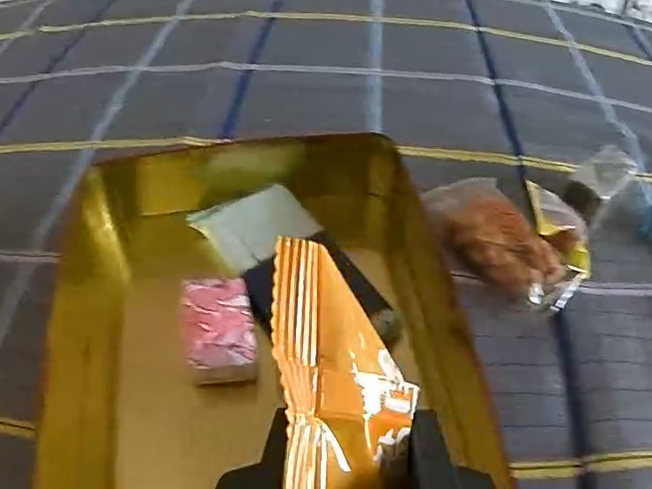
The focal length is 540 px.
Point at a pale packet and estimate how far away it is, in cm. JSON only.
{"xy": [254, 223], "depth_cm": 30.0}
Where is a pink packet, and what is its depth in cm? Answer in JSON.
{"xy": [218, 329], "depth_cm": 25.0}
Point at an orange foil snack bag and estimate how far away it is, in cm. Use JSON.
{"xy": [333, 386], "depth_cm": 11.0}
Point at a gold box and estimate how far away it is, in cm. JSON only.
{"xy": [82, 342], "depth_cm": 24.8}
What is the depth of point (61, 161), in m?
0.36
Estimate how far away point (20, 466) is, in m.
0.22
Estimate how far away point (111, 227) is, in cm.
30.4
